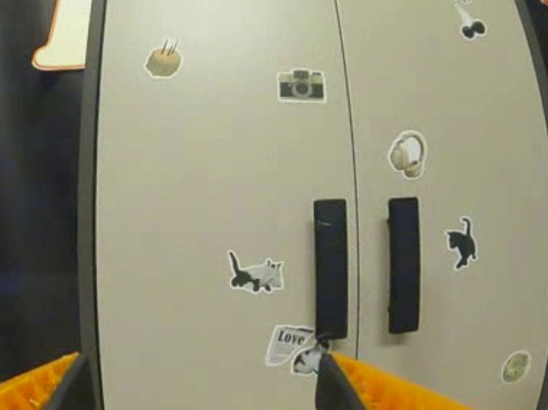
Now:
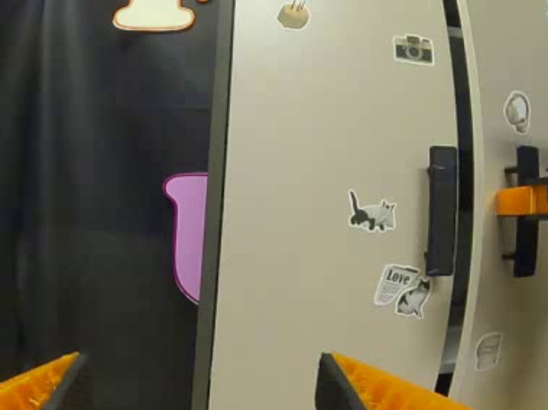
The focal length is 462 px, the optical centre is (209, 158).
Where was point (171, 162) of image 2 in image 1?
hidden
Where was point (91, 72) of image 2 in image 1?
[15, 116]
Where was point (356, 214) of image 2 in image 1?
[237, 275]
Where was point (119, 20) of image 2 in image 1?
[37, 61]
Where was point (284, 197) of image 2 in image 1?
[158, 259]
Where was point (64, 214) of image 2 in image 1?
out of view
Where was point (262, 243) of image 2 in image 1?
[139, 307]
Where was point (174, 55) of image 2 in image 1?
hidden
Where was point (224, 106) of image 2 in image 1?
[91, 166]
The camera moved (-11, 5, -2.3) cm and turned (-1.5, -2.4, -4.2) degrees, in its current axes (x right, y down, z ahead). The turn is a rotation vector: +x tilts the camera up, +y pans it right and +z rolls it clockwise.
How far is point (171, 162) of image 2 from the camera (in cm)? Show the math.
Match in image 1: hidden, so can't triangulate
Estimated depth ~ 91.1 cm
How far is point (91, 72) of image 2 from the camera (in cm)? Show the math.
Match in image 1: (15, 116)
Lens distortion: too large to triangulate
Estimated depth ~ 94.8 cm
